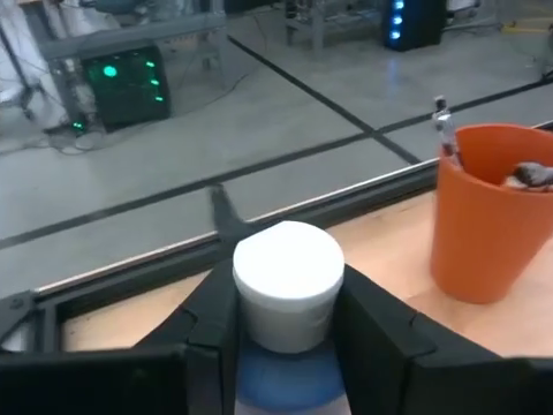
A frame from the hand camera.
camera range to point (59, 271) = 4.9 feet
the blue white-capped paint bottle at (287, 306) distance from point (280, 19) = 16.4 feet
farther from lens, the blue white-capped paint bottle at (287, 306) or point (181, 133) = point (181, 133)
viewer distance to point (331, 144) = 7.2 feet
